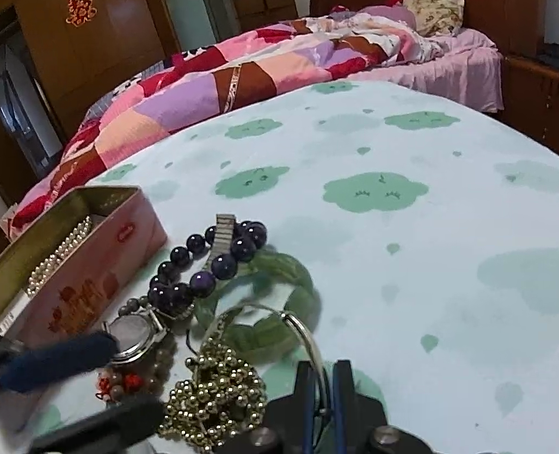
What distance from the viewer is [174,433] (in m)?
0.12

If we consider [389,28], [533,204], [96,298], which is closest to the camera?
[533,204]

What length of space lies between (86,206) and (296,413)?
0.33 meters

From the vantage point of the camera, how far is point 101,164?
844mm

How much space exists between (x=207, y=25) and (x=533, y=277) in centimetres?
427.0

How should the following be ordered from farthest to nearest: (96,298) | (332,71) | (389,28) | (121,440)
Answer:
1. (389,28)
2. (332,71)
3. (96,298)
4. (121,440)

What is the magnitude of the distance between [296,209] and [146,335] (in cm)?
12.6

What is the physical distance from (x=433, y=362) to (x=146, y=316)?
147 millimetres

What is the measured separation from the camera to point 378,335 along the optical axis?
0.439 feet

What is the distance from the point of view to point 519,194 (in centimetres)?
17.1

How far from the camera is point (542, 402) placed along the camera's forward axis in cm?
8.1

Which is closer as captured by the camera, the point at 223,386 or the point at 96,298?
the point at 223,386

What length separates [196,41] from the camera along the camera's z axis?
348.4 cm

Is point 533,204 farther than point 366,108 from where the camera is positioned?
No

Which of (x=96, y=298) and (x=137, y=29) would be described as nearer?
(x=96, y=298)

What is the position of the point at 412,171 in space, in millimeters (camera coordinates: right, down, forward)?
(93, -42, 223)

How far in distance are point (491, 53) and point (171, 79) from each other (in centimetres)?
130.9

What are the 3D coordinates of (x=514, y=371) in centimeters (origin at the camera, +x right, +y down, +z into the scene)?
(9.0, 5.3, 9.6)

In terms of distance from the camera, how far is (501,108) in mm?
1198

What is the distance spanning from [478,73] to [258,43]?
35.14 inches

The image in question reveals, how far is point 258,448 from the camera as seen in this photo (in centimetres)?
6.6

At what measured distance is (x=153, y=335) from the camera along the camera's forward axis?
0.16m

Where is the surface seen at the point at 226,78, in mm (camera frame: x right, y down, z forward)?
(-172, -467, 961)
